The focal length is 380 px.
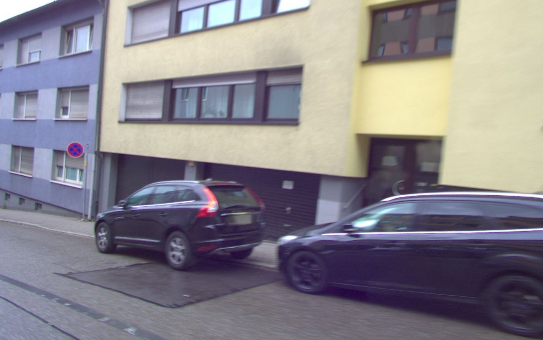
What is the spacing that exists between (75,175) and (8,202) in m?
7.10

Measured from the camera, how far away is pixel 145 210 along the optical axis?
25.2ft

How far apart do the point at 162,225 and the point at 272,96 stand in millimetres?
5075

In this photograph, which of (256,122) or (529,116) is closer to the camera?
(529,116)

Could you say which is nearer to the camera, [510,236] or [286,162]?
[510,236]

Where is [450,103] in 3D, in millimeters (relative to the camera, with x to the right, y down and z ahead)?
(3544, -1284, 7605)

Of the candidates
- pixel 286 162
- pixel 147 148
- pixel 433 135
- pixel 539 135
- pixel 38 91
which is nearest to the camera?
pixel 539 135

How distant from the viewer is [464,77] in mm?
7170

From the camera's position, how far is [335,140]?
8.71 metres

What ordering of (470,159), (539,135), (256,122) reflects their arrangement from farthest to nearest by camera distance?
(256,122) → (470,159) → (539,135)

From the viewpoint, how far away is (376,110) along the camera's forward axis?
8535 mm

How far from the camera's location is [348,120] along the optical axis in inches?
337

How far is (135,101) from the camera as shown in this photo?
14013mm

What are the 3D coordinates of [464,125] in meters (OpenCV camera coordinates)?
(3.58, -0.81, 7.13)

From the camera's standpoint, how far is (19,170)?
66.4ft

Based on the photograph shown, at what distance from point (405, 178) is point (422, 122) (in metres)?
1.69

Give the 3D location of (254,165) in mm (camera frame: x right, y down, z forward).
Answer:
(-501, -112, 10824)

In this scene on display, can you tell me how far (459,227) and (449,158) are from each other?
315 centimetres

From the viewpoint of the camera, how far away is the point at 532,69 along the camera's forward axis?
6.51 meters

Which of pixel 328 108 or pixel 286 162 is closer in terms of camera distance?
pixel 328 108

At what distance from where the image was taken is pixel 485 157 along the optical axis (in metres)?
6.89

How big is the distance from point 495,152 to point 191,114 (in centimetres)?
895

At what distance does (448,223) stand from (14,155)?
22931mm
